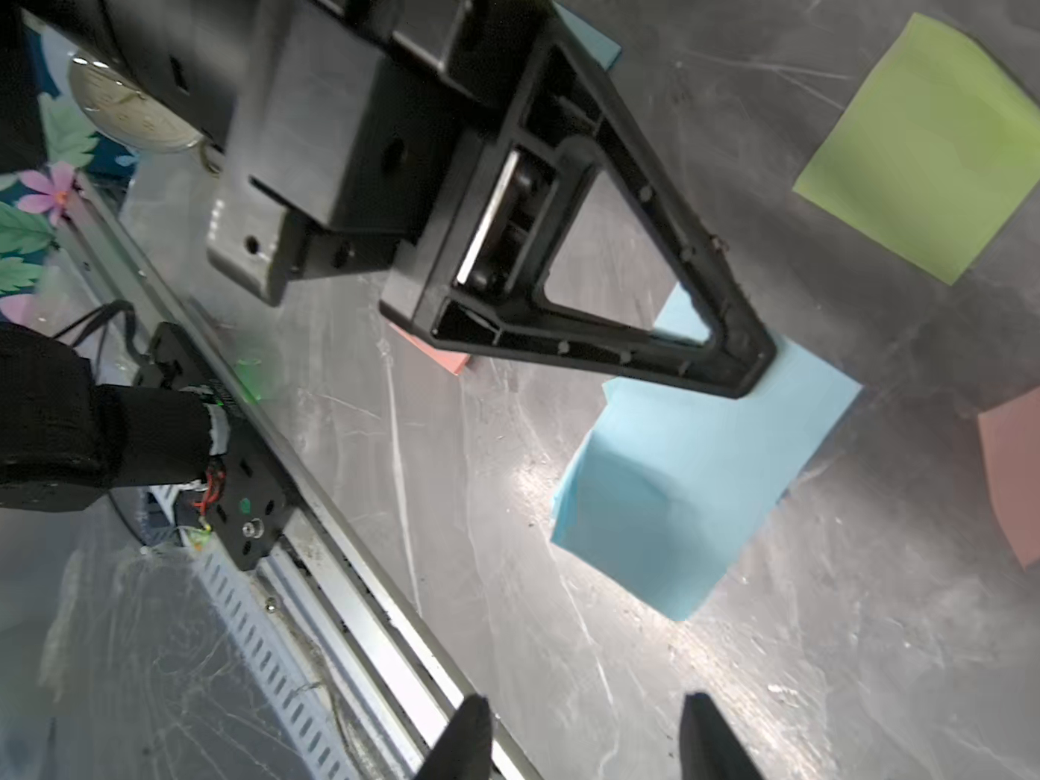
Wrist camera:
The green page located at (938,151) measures 7.4 centimeters across.
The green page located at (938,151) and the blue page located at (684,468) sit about 17.5 centimeters from each other.
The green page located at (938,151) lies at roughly 19.8 centimeters from the camera.
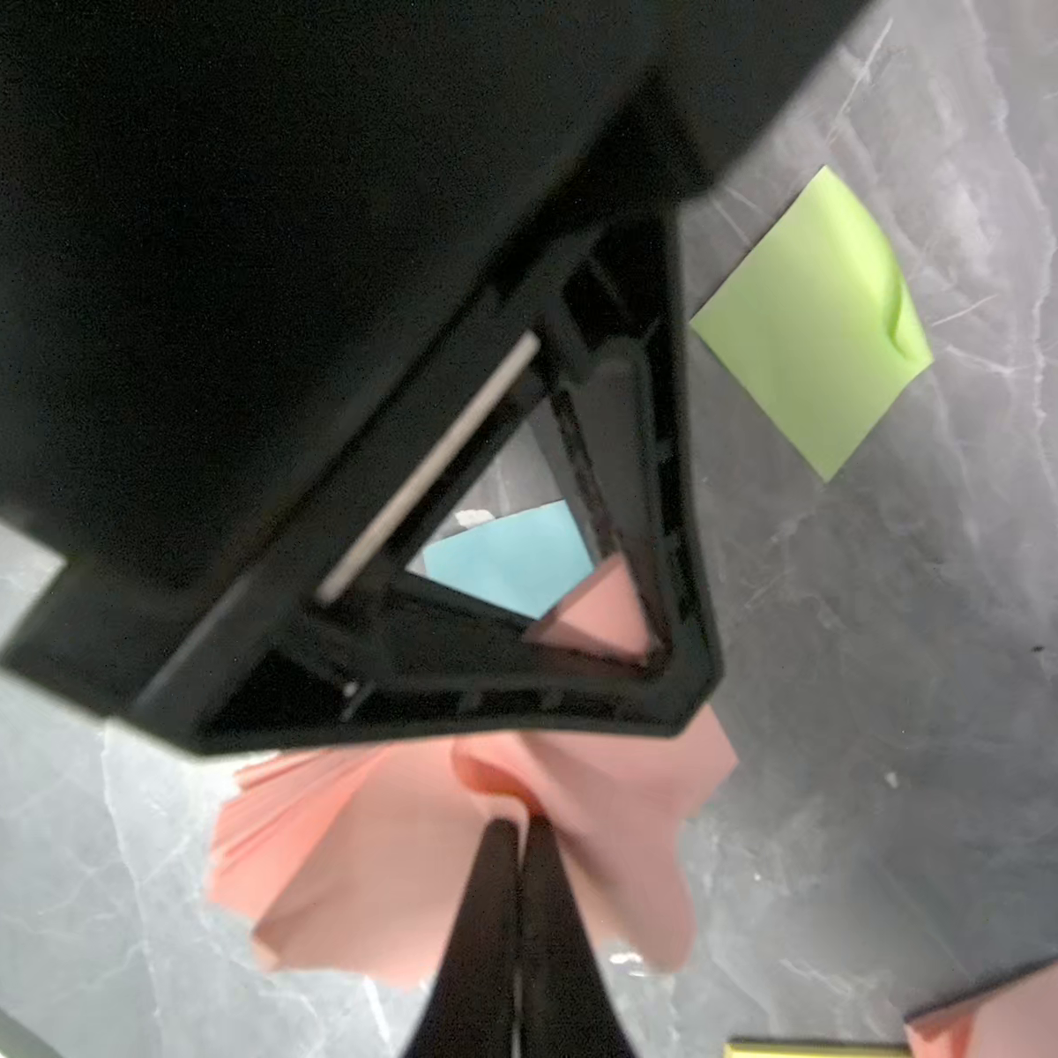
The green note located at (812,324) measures 7.3 centimeters across.
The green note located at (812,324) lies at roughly 21.0 centimeters from the camera.
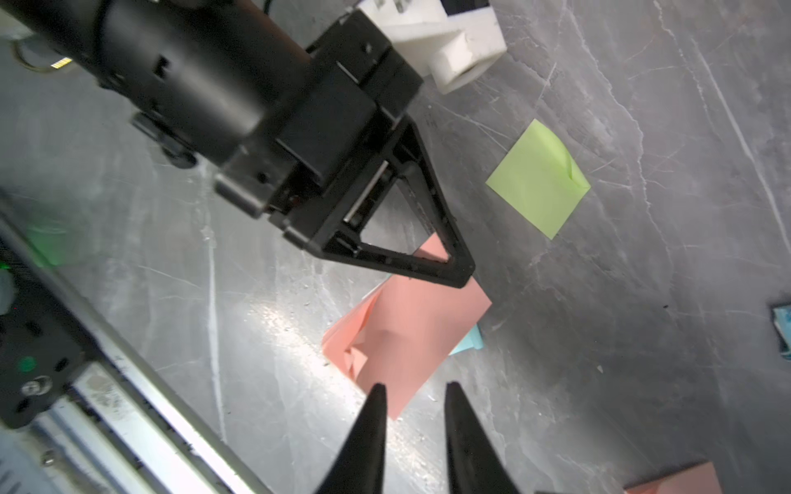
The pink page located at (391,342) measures 6.0 centimeters across.
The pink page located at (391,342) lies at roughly 13.3 centimeters from the camera.
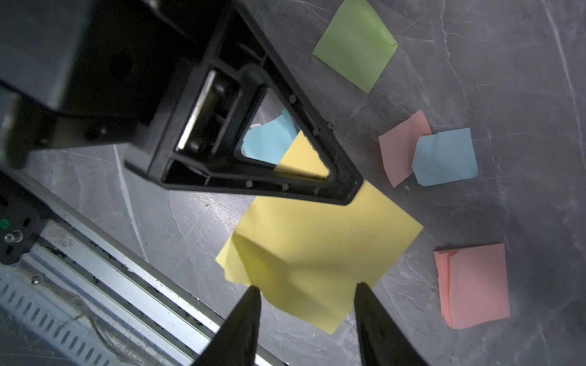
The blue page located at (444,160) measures 6.6 centimeters across.
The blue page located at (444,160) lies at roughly 22.0 centimeters from the camera.
